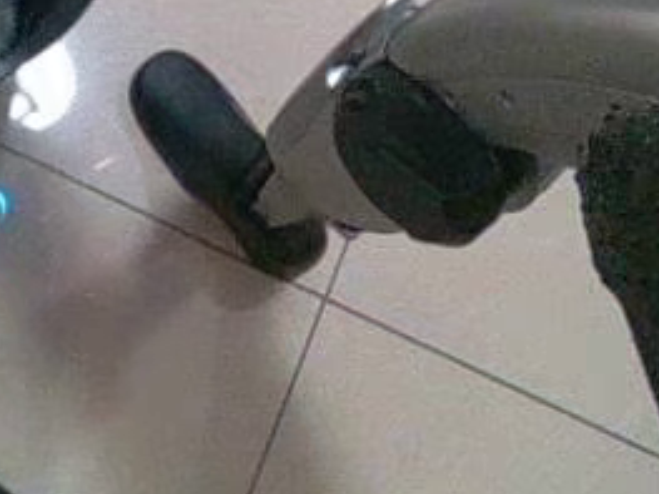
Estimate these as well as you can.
(1) How far does the camera sit from pixel [136, 73]?
(1) 1149 mm
(2) 671 mm
Solution: 2
(2) How far away does pixel [126, 282] sit from the point where this was shot?
(1) 672 mm
(2) 1083 mm
Solution: 1
(3) camera to pixel [484, 139] longer than camera to pixel [164, 38]?
(1) No
(2) Yes
Solution: 1
(4) Please report the distance between the lens and pixel [229, 131].
(1) 1858 mm
(2) 411 mm
(3) 1124 mm
(4) 680 mm
Solution: 4
(5) Any idea how far pixel [164, 38] is from pixel [101, 159]?
(1) 94 mm
(2) 158 mm
(3) 56 mm
(4) 266 mm
Solution: 1
(6) From the camera's viewpoint, is pixel [542, 109] closer in than pixel [101, 159]?
(1) No
(2) Yes
Solution: 2
